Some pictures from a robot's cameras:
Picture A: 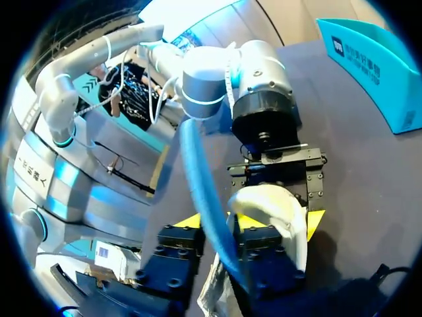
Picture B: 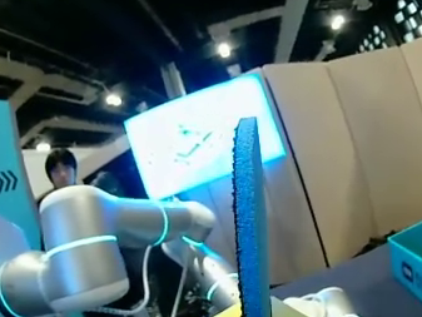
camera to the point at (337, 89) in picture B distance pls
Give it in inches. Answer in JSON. {"estimate_in": 84.3}
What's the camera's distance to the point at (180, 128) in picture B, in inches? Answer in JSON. {"estimate_in": 73.7}
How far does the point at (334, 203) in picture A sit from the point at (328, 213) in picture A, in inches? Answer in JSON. {"estimate_in": 0.7}
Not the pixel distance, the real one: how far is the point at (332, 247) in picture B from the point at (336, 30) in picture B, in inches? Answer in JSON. {"estimate_in": 197.6}
